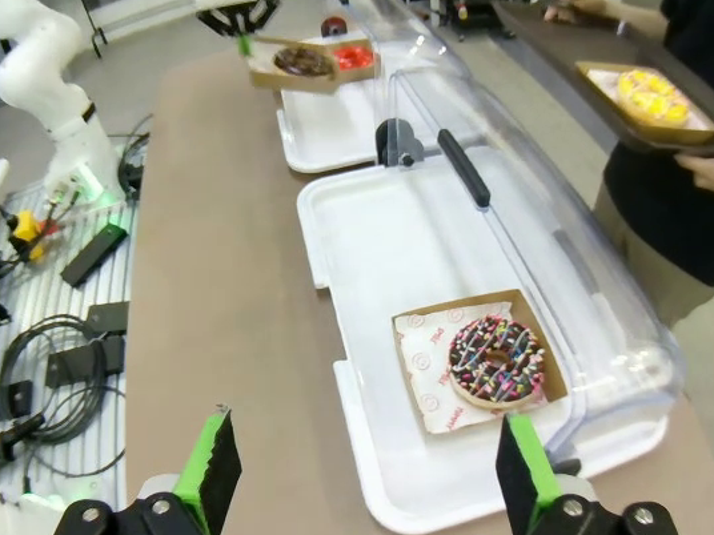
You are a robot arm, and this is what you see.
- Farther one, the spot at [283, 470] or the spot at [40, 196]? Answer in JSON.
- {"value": "spot at [40, 196]"}
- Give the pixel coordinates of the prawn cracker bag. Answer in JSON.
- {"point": null}
